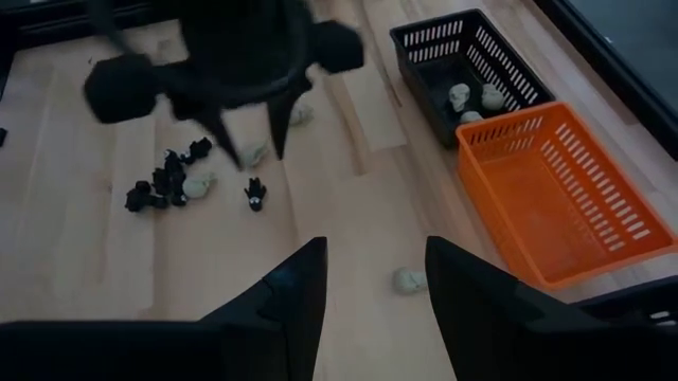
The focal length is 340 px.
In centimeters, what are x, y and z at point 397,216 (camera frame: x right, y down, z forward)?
(5.5, 2.3, 33.3)

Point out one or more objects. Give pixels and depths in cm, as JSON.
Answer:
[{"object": "lone pale trinket", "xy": [409, 280], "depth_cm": 29.3}]

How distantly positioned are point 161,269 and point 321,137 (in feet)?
0.677

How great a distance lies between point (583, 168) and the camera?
313mm

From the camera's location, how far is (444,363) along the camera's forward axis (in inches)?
10.65

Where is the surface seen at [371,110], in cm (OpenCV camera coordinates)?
(3.5, -9.5, 39.7)

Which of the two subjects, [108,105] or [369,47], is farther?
[369,47]

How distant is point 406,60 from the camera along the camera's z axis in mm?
370

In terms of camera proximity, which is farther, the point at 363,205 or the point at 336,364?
the point at 363,205

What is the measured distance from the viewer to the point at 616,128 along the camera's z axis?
0.373m

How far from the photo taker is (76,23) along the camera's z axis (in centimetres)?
47.2

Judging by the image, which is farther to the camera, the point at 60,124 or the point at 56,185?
the point at 60,124

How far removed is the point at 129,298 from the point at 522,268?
0.333 metres

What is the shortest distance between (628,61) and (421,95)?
25.3 cm

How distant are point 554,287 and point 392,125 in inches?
8.82

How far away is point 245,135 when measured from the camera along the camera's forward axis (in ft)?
1.265

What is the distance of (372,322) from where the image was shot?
0.287 m

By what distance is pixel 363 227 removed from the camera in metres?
0.329
